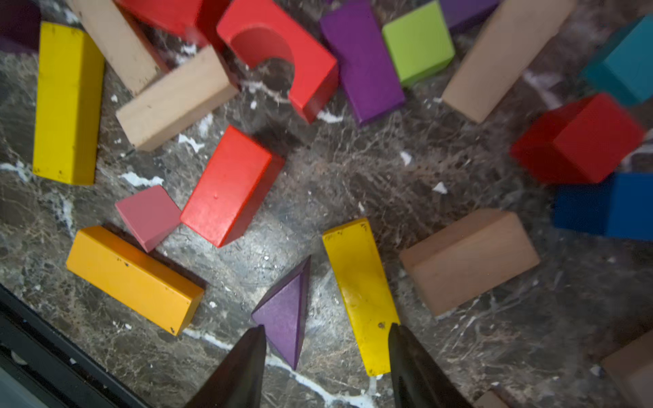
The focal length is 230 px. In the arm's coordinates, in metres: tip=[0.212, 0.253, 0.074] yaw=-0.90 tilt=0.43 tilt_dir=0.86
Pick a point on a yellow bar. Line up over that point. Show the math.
Yellow bar: at (360, 290)
Where the gripper would land: (332, 285)
Error right in the image ≈ 0.017 m
Error up in the image ≈ 0.003 m
Image right, in the arm's axes = (cos(yaw), sin(yaw)) = (cos(-0.90), sin(-0.90)) = (0.622, -0.783)
Image up, in the arm's axes = (-sin(yaw), cos(yaw)) = (0.783, 0.622)
Move = error right × image right + error up × image up = 0.017 × (0.622, -0.783) + 0.003 × (0.783, 0.622) = (0.013, -0.011) m
Goal = tip + move = (0.212, 0.253) + (0.013, -0.011) = (0.225, 0.242) m
Distance to move = √(0.013² + (-0.011)²) = 0.017 m
Already lined up (within 0.02 m)? 0.017 < 0.02, so yes
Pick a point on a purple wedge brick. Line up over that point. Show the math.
Purple wedge brick: at (286, 311)
Where the gripper would land: (332, 285)
Error right in the image ≈ -0.026 m
Error up in the image ≈ -0.005 m
Image right, in the arm's axes = (cos(yaw), sin(yaw)) = (cos(-0.90), sin(-0.90)) = (0.622, -0.783)
Image up, in the arm's axes = (-sin(yaw), cos(yaw)) = (0.783, 0.622)
Move = error right × image right + error up × image up = -0.026 × (0.622, -0.783) + (-0.005) × (0.783, 0.622) = (-0.020, 0.017) m
Goal = tip + move = (0.212, 0.253) + (-0.020, 0.017) = (0.192, 0.270) m
Distance to move = √((-0.020)² + 0.017²) = 0.026 m
Already lined up (within 0.02 m)? 0.026 ≥ 0.02, so no
